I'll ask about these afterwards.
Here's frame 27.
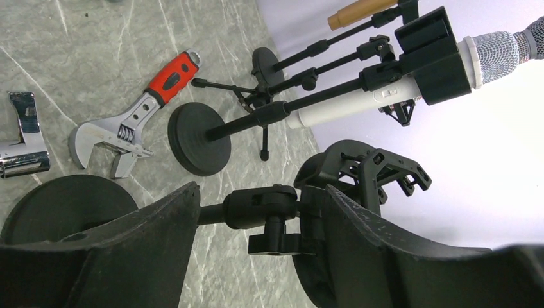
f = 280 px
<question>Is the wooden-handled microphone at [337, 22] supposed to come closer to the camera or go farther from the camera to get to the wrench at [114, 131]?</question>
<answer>closer</answer>
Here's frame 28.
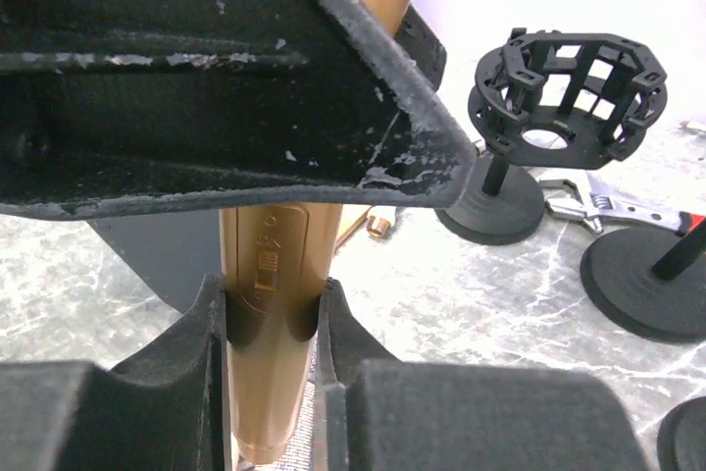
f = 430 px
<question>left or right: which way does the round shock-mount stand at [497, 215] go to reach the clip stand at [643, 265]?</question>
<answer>right</answer>
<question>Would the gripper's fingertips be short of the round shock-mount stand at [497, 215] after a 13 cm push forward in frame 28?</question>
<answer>Yes.</answer>
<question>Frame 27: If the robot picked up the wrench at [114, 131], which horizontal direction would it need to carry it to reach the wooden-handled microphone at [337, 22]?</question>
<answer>right</answer>
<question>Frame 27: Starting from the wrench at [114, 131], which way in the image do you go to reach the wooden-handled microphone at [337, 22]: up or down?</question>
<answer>up</answer>
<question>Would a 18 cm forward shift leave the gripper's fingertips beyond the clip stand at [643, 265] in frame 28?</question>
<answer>Yes.</answer>
